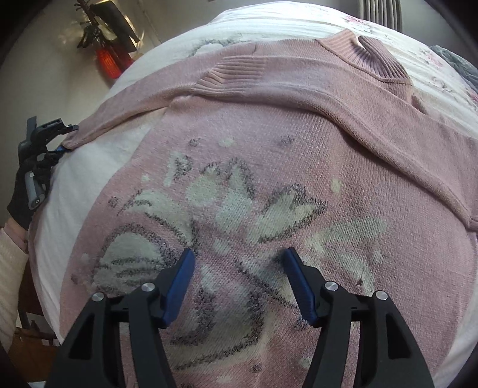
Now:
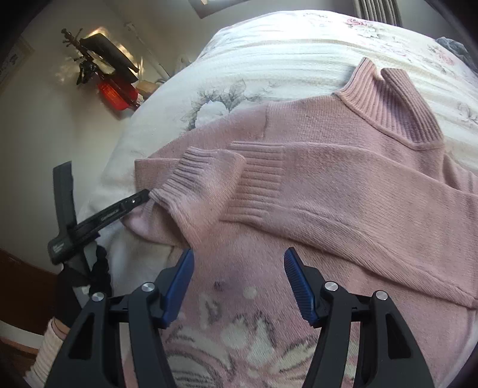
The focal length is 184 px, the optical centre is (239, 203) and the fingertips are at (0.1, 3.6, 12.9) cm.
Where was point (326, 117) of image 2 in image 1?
[305, 49]
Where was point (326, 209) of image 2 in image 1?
[300, 84]
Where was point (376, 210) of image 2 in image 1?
[346, 94]
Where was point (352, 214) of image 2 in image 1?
[324, 88]
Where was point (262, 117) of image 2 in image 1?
[252, 46]
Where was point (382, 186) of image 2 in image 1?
[351, 84]
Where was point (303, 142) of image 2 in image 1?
[283, 56]
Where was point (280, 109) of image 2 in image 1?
[268, 43]
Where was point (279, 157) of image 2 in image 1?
[263, 61]
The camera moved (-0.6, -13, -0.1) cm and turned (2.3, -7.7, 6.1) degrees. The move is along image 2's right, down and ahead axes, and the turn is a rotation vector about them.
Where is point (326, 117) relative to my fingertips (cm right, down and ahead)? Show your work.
Match in image 1: (305, 49)
Lens distortion: too large to triangulate
Depth ≈ 18.6 cm
Right of the camera ≈ 10.5 cm
Down from the camera ≈ -10.4 cm
Offset = (right, down, depth) − fingertips = (10.5, -10.4, 18.6) − (0.1, 3.6, 12.9) = (10.4, -14.0, 5.7) cm
Between the fingers? no
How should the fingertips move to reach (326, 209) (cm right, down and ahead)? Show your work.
Match in image 1: (300, 84)
Lens distortion: too large to triangulate
Depth ≈ 15.0 cm
Right of the camera ≈ 7.7 cm
Down from the camera ≈ 0.5 cm
Offset = (right, down, depth) − fingertips = (7.7, 0.5, 15.0) − (0.1, 3.6, 12.9) = (7.6, -3.1, 2.1) cm
Between the fingers? no
